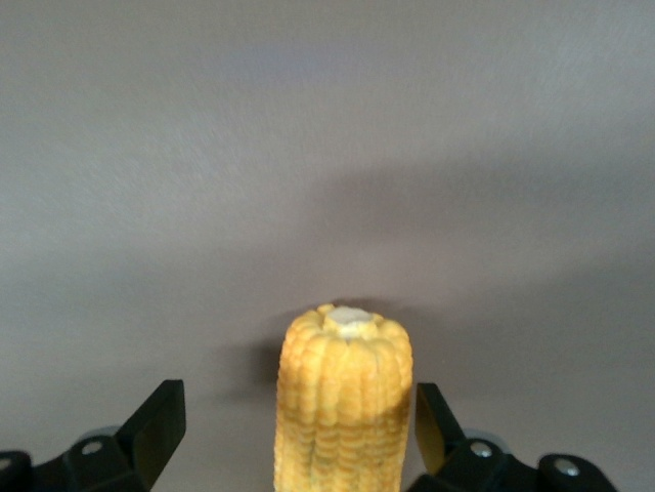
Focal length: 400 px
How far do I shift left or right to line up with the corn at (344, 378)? Approximately 1.5 cm right.
